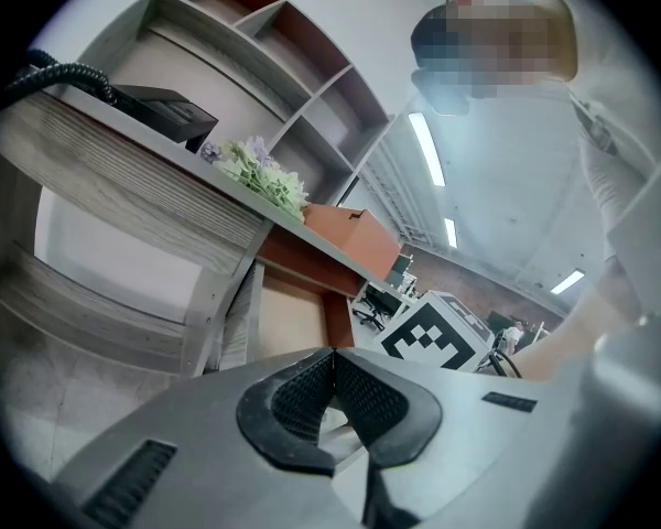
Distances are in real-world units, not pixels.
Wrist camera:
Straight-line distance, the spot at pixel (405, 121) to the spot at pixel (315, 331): 2.84m.
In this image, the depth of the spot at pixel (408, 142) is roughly 2.12m.
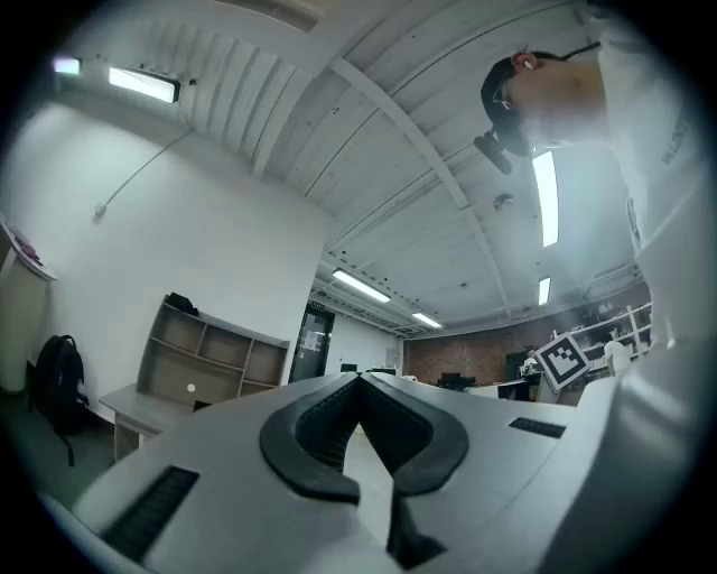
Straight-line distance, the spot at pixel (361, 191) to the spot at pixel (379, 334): 4.64m.
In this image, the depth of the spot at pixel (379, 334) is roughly 5.46m.
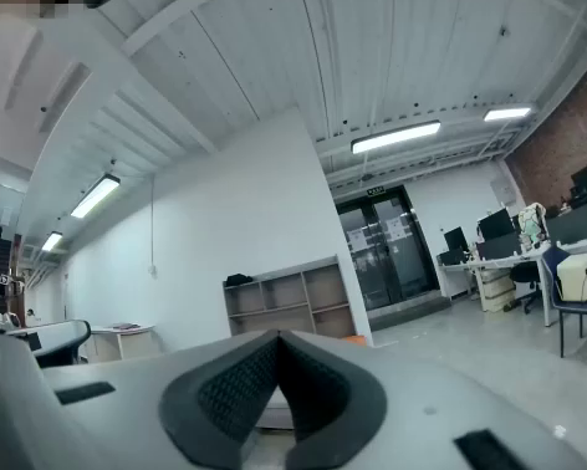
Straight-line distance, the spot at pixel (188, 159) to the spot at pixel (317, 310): 2.11m.
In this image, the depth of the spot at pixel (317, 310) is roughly 1.18m.
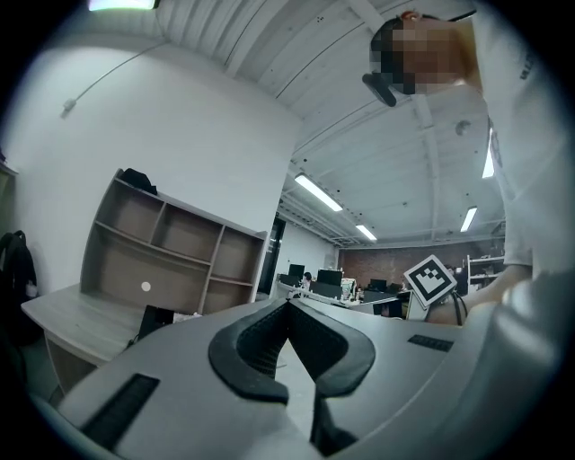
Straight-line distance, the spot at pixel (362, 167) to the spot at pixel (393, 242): 3.65m.
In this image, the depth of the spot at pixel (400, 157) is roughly 1.53m.
